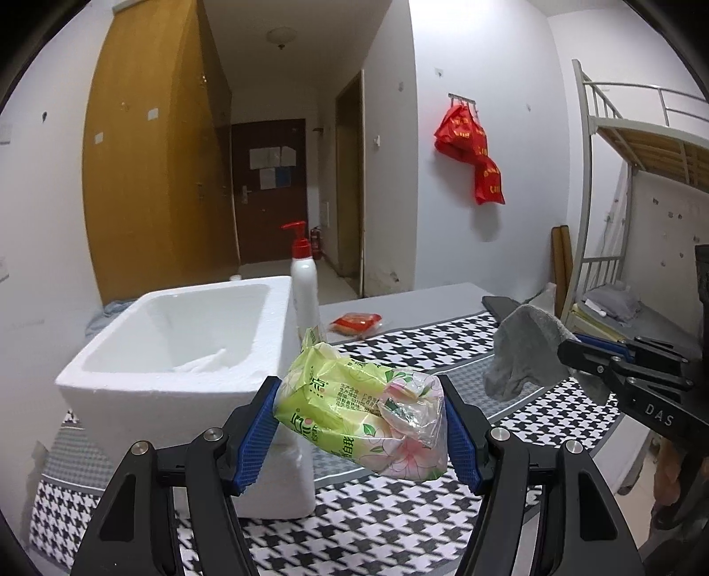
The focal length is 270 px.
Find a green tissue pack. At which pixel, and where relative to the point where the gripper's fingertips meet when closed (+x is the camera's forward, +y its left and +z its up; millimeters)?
(355, 412), offset (-38, 0, -2)

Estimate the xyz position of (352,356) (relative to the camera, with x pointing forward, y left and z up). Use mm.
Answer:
(416, 5, -74)

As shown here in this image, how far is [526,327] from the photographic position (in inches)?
7.24

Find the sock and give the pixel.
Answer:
(525, 350)

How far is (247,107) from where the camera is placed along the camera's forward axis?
2.783 metres

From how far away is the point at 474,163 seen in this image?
128.6 centimetres

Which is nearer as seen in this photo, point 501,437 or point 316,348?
point 501,437

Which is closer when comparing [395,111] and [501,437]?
[501,437]

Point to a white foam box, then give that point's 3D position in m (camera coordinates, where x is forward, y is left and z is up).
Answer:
[177, 350], at (0.259, 0.202, -0.048)

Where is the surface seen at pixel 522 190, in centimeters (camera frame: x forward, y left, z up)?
(152.2, -116.2, 82.3)

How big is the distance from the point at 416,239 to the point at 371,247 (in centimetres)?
67.5

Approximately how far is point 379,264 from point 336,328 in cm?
155.7

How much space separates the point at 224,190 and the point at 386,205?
2068 mm

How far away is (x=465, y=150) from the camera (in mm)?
1195

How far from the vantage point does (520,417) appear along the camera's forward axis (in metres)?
0.277

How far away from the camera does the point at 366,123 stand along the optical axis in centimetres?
173.9

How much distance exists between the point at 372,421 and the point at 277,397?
0.038m

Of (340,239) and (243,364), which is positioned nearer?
(243,364)

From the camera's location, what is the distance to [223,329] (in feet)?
0.854

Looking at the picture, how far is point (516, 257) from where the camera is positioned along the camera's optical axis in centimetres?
172.4

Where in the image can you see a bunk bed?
(629, 214)
